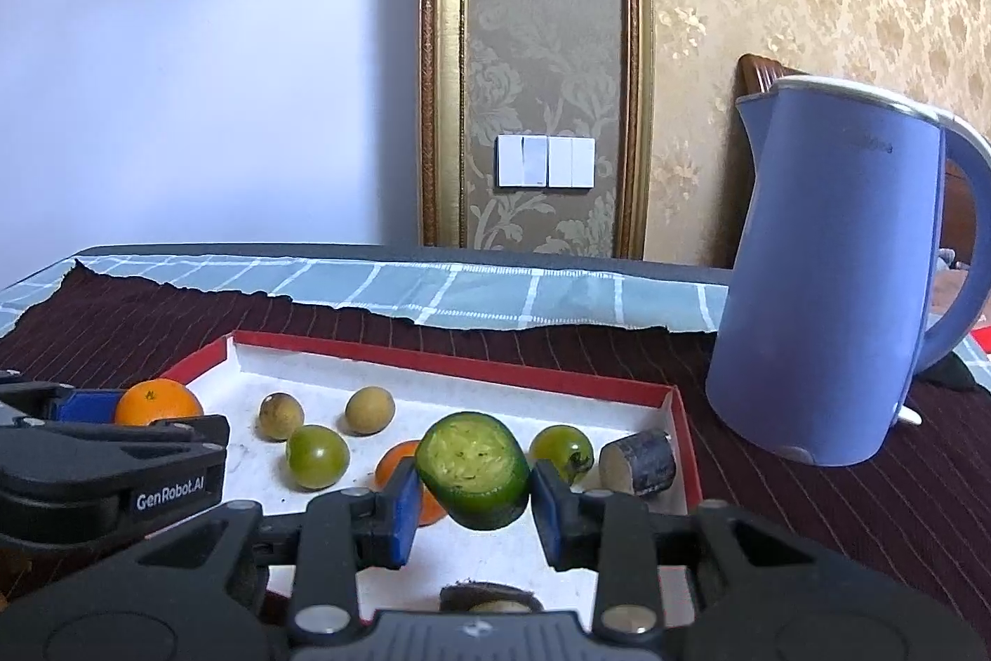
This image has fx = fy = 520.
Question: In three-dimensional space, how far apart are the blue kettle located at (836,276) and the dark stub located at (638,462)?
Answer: I get 158 mm.

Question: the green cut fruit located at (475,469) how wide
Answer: Something like 26 mm.

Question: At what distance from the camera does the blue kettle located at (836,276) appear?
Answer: I'd say 244 mm.

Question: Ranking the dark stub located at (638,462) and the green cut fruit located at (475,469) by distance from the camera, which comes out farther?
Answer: That would be the dark stub.

